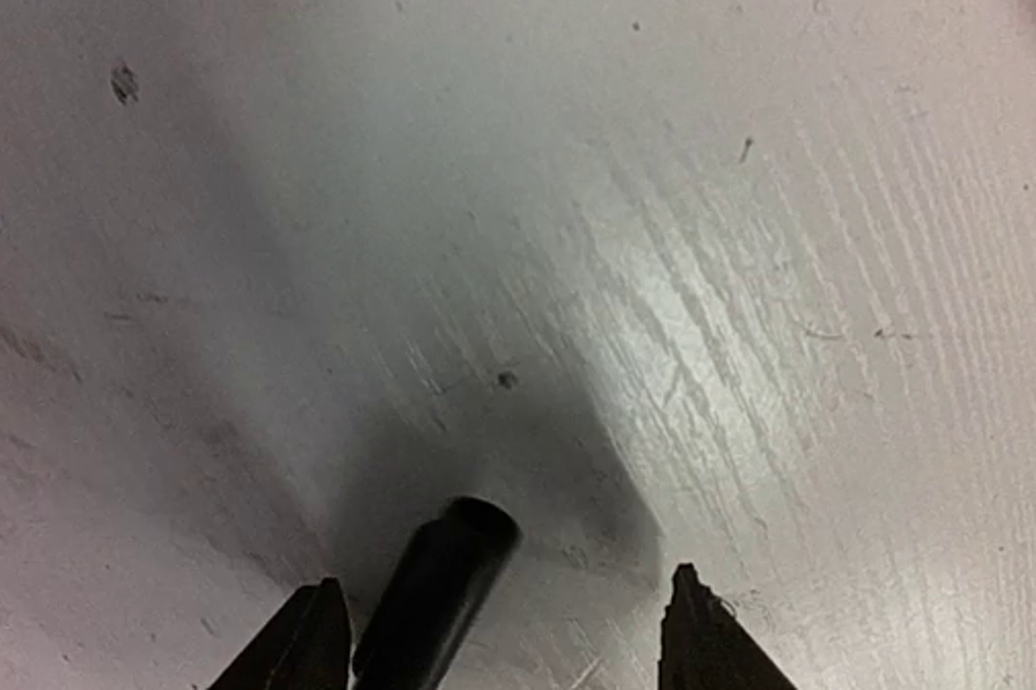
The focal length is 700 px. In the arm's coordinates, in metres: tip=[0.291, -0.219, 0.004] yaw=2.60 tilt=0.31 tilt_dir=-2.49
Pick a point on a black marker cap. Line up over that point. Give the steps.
Black marker cap: pixel (433, 619)
Going straight down, the gripper lands at: (511, 605)
Gap right in the image ~ -0.012 m
Gap up in the image ~ 0.002 m
Image right, in the arm's axes = (cos(yaw), sin(yaw)) = (cos(2.60), sin(2.60)) = (-0.857, 0.516)
Image up, in the arm's axes = (-sin(yaw), cos(yaw)) = (-0.516, -0.857)
Move = gap right * image right + gap up * image up = -0.012 * (-0.857, 0.516) + 0.002 * (-0.516, -0.857) = (0.009, -0.008) m
Goal = tip + move = (0.291, -0.219) + (0.009, -0.008) = (0.300, -0.227) m
Distance to move = sqrt(0.009**2 + (-0.008)**2) = 0.012 m
Lined up already (within 0.02 m)? 0.012 < 0.02, so yes
